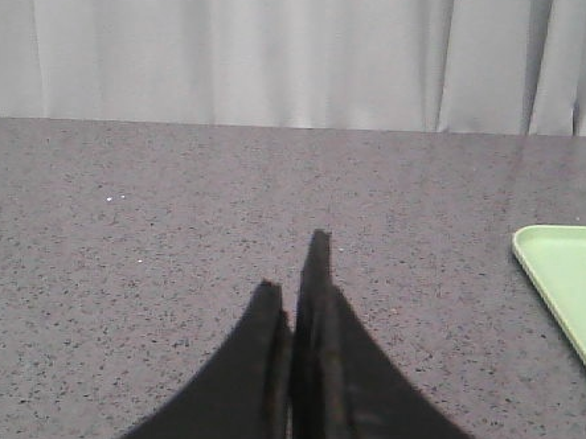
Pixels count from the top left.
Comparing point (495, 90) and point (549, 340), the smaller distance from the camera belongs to point (549, 340).
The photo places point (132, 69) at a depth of 70.3 cm.
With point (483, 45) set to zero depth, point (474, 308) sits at -24.2 cm.
